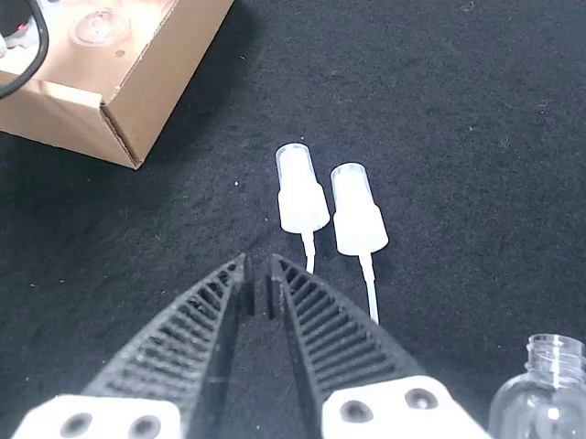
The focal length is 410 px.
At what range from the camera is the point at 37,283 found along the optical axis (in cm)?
19.6

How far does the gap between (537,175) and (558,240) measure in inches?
1.47

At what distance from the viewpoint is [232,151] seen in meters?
0.228

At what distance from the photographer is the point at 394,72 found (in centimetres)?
25.2

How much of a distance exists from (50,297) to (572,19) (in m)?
0.349

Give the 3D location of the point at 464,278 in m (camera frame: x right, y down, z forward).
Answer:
(0.082, 0.029, 0.191)

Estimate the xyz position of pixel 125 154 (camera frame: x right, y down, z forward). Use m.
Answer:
(-0.084, -0.032, 0.216)

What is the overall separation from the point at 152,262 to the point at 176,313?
10.2 cm

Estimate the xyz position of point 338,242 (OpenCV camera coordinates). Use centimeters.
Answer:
(2.4, 1.3, 19.0)

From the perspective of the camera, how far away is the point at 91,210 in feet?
0.699

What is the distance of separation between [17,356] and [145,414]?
143 millimetres

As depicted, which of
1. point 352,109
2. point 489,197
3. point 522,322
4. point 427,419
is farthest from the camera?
point 352,109

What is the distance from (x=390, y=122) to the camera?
0.768 ft

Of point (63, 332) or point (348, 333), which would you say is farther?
point (63, 332)

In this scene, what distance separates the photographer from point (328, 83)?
0.249 meters

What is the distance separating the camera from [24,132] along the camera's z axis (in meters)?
0.234

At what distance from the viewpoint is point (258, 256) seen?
0.199m

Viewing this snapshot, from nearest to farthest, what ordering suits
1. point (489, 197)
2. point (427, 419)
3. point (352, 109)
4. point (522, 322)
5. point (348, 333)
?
point (427, 419) < point (348, 333) < point (522, 322) < point (489, 197) < point (352, 109)

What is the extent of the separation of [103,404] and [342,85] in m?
0.216

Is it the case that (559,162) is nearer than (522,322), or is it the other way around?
(522,322)

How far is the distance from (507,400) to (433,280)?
5.7cm

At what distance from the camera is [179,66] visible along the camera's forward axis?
9.33 inches

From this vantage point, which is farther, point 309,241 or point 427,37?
point 427,37
